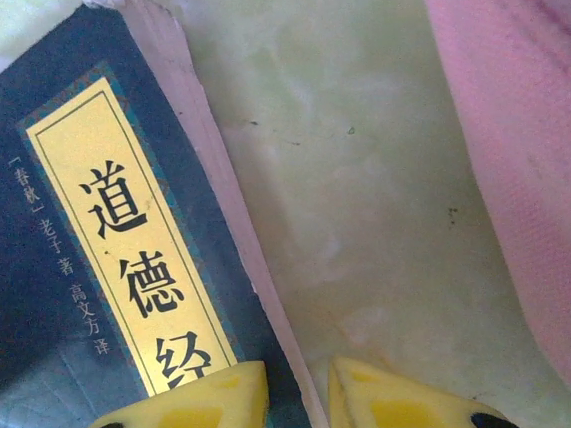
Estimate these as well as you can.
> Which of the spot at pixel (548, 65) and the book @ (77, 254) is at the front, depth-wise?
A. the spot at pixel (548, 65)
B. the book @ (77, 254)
A
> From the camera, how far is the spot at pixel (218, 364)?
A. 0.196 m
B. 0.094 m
B
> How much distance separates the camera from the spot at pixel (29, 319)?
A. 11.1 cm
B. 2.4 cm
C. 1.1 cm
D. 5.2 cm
A
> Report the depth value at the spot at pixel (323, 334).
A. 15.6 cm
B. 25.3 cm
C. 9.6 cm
C
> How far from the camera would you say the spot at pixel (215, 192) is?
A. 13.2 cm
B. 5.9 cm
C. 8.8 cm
C
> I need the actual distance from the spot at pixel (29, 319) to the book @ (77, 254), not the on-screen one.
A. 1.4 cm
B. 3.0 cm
B
